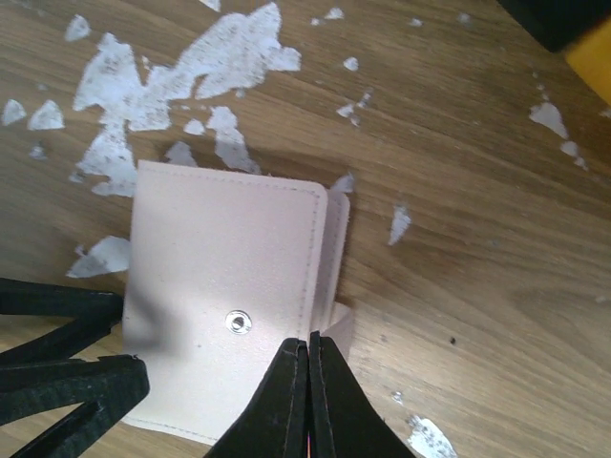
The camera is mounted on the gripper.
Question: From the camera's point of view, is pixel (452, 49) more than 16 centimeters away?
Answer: nope

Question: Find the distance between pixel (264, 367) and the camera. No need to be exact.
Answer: 13 centimeters

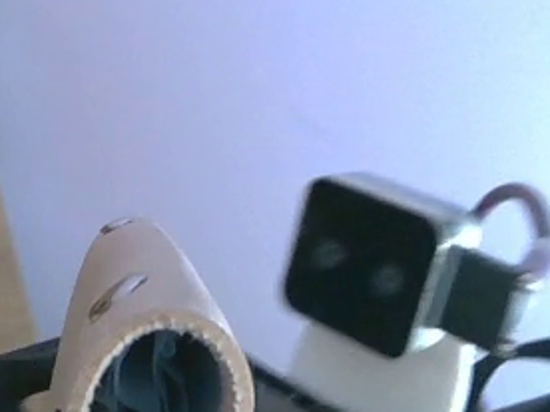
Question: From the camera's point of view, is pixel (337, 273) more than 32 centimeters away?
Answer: nope

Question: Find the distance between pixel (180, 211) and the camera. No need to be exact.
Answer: 77 centimeters

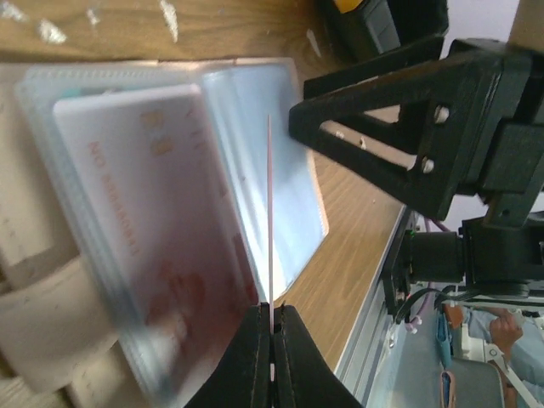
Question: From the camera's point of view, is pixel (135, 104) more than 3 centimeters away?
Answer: yep

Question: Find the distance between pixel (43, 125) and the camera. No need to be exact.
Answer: 6 centimeters

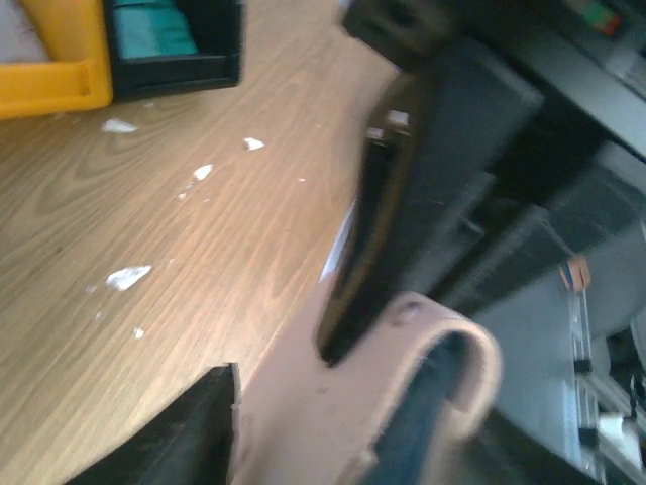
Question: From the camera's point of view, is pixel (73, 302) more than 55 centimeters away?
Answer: nope

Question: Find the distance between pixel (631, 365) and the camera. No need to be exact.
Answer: 111 centimeters

